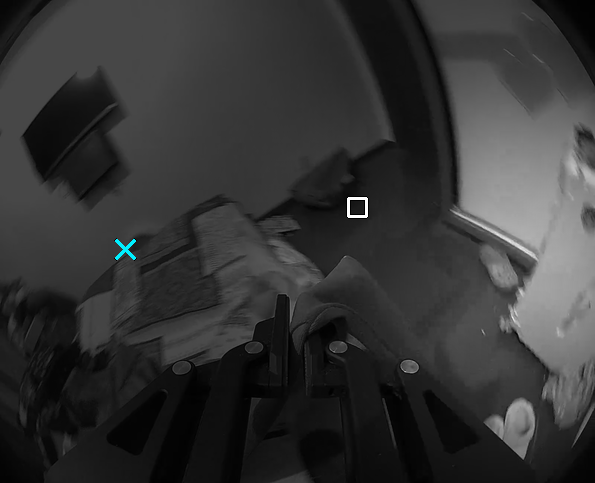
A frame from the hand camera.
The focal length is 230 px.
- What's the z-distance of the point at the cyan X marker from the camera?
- 49.8 inches or so.
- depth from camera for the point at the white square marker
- Depth: 53.3 inches.
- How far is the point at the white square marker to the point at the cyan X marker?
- That's roughly 61.2 inches.
